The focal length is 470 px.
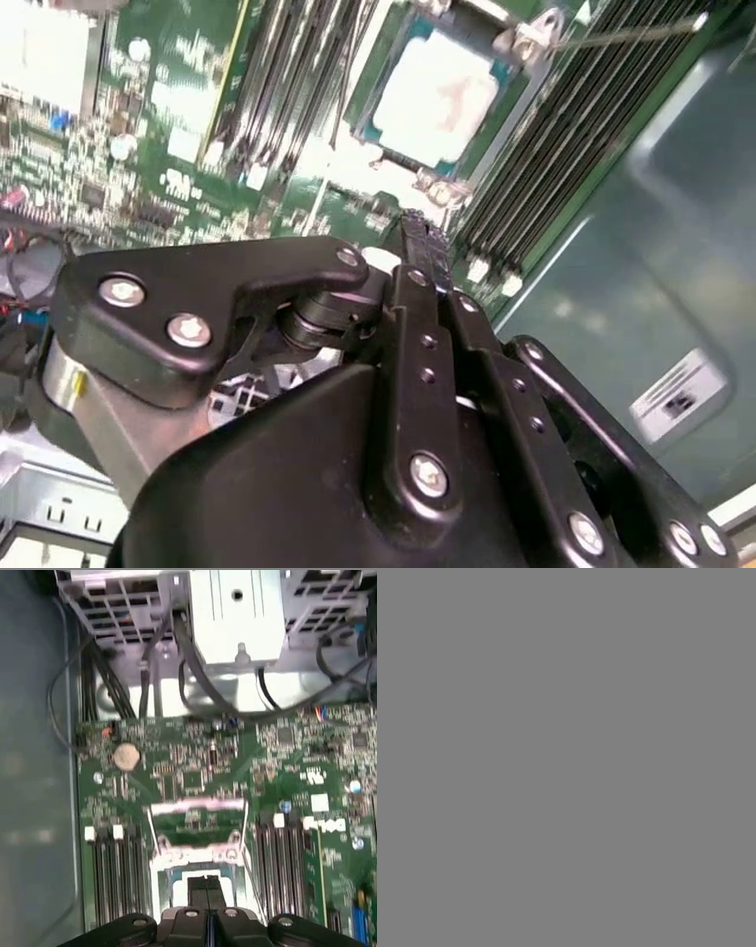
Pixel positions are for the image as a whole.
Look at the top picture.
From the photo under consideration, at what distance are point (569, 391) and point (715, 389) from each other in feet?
0.21

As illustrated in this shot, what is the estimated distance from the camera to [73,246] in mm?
257

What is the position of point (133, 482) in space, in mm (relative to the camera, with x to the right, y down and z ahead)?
(-33, 27, 63)

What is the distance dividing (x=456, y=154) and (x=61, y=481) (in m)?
0.25

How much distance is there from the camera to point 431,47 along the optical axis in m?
0.19

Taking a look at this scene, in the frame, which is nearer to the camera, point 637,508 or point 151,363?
point 151,363

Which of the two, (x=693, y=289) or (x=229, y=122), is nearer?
(x=693, y=289)

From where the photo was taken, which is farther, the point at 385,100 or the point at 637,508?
the point at 385,100

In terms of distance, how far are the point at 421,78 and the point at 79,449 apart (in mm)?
174

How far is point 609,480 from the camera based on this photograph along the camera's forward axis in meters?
0.10

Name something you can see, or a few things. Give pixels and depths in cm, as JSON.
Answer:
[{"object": "cpu", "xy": [443, 89], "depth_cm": 19.4}]

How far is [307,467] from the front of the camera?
6.3 cm

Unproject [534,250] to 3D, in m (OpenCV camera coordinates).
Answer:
(0.082, -0.016, 0.244)

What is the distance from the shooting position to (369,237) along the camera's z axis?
24.3cm

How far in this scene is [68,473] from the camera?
0.747 feet

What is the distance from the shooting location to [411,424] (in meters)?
0.07

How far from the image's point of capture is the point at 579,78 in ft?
0.65

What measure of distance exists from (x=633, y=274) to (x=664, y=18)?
0.10 meters
